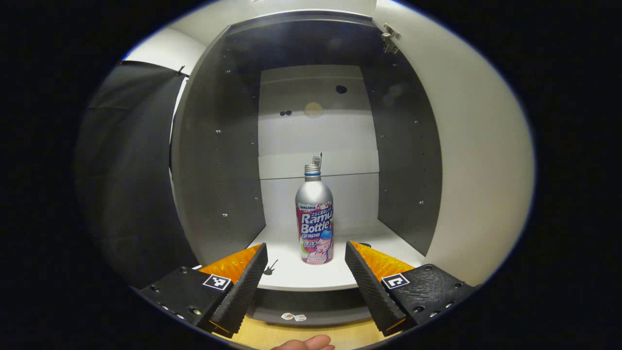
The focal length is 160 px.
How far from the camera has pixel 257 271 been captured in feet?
0.333

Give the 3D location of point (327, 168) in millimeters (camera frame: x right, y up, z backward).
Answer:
(45, 24, -394)

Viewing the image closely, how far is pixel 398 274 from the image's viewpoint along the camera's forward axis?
67 millimetres

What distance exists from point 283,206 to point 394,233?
0.293 meters

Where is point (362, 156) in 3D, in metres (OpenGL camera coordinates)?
(0.139, 0.063, -0.394)

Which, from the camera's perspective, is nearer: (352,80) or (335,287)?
(335,287)

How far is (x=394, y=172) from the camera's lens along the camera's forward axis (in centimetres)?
31.0

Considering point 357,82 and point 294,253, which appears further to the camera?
point 357,82

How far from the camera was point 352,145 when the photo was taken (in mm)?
395

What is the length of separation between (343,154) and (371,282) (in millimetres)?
357

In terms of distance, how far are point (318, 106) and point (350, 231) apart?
1.278 ft

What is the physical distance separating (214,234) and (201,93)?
0.238 metres

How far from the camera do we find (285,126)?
15.65 inches

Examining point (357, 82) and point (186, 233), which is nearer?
point (186, 233)

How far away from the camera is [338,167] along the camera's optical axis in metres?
0.394

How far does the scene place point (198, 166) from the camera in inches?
6.66

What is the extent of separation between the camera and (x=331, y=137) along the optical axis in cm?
39.6
